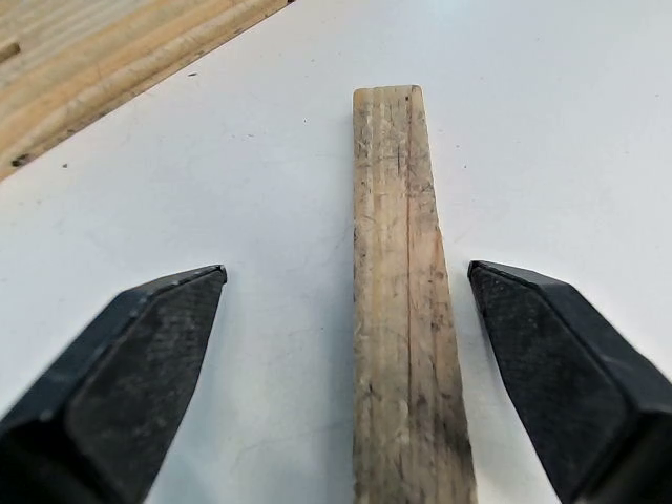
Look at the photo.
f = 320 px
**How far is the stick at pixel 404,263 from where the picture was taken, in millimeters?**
91

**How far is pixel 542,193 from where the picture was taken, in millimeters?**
118

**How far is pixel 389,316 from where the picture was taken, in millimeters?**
84

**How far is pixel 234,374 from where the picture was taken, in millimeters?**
94

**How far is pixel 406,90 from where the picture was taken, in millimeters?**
120

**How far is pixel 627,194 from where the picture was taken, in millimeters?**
115

